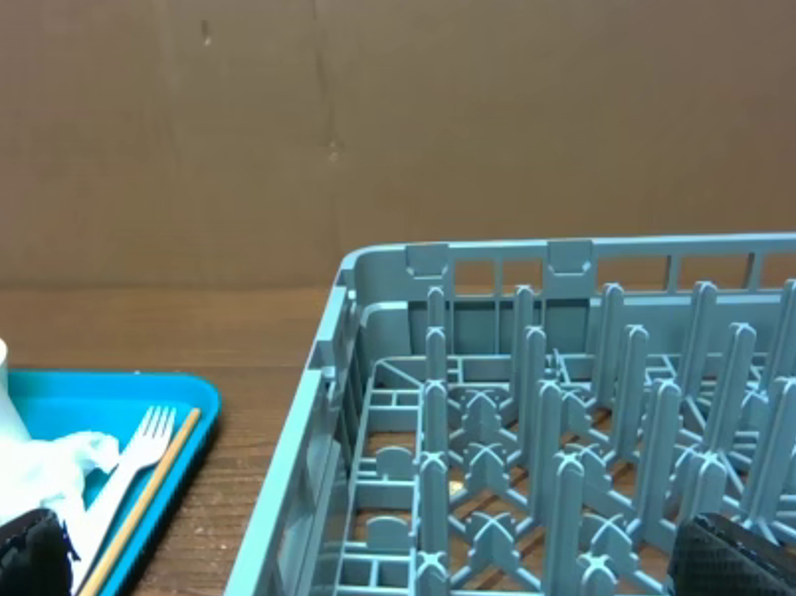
How far off is the teal tray at x=66, y=400 from the hand's fingertips? Roughly is fine. Tell me briefly.
=> Looks like 444 mm.
